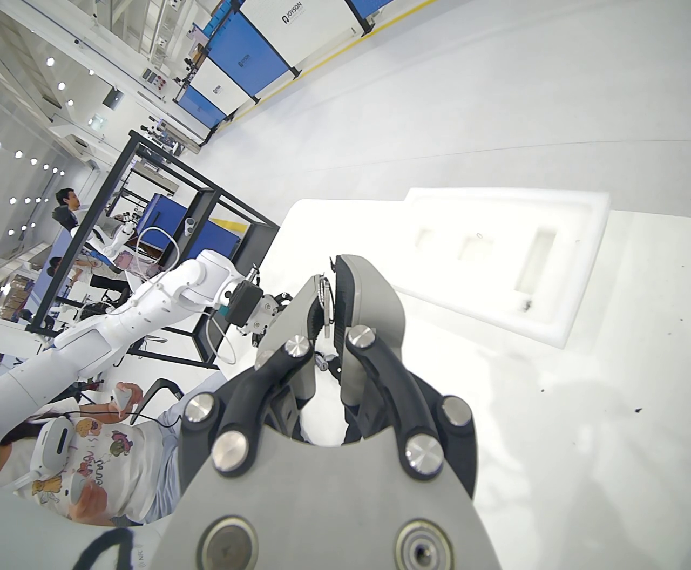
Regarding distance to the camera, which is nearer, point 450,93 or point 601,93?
point 601,93

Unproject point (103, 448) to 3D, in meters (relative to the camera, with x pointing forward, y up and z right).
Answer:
(0.695, -0.514, -0.677)

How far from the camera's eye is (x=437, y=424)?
0.07 meters

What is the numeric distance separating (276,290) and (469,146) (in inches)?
45.80

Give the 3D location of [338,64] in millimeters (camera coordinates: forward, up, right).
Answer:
(2675, 2248, 31)

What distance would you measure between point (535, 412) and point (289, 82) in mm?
4377

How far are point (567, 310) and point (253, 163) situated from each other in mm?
3441

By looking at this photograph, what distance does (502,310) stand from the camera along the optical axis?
1.102 feet

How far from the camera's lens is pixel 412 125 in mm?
1549

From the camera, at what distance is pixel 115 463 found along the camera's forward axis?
2.292 ft

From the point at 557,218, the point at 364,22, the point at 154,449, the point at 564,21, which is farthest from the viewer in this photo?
the point at 364,22

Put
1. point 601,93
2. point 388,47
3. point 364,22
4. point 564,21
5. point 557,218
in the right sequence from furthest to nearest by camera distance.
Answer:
point 364,22 > point 388,47 > point 564,21 > point 601,93 > point 557,218

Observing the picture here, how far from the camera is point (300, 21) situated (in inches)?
108.83

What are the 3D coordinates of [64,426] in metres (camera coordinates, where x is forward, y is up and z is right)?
(0.633, -0.415, -0.735)

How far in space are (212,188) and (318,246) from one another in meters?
0.64

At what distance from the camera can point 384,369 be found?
0.08 meters

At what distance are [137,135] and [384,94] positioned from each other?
1.70 meters

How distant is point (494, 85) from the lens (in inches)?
49.45

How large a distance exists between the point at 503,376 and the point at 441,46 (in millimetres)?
2209

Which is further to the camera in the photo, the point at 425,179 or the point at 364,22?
the point at 364,22

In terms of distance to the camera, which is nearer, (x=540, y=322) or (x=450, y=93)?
(x=540, y=322)

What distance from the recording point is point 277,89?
12.203 feet

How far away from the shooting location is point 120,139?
503.4 cm
